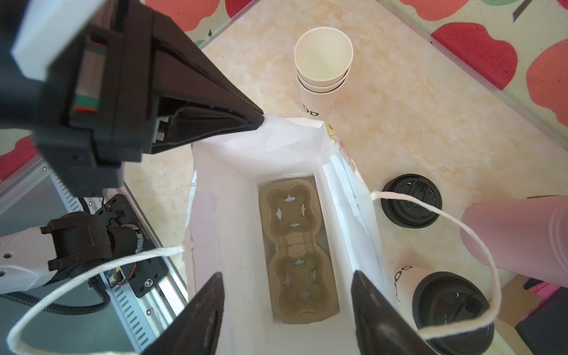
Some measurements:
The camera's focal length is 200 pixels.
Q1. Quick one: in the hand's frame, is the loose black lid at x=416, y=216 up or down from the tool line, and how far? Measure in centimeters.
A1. 13.2 cm down

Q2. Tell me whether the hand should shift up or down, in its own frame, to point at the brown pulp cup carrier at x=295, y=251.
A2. Down

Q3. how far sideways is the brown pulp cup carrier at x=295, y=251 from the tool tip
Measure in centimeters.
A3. 1.7 cm right

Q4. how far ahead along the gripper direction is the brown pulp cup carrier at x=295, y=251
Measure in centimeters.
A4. 18.6 cm

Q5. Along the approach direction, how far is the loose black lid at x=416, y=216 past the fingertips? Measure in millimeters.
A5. 201 mm

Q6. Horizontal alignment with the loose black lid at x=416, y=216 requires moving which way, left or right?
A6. Right

